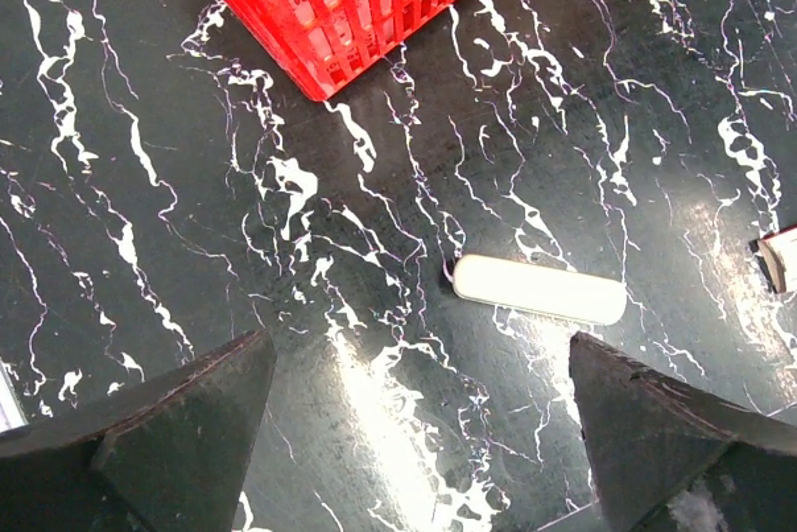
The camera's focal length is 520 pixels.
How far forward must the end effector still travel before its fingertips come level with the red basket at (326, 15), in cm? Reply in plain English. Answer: That'd be 17.3 cm.
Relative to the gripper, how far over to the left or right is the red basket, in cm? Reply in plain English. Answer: From here, 4.6 cm to the left.
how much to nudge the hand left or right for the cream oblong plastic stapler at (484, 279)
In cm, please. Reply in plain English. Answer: 3.8 cm to the right, more or less.
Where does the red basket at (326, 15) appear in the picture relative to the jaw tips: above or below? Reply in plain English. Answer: The red basket at (326, 15) appears above the jaw tips in the picture.
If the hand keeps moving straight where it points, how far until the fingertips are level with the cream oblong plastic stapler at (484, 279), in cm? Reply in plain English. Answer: Estimated 12.2 cm.
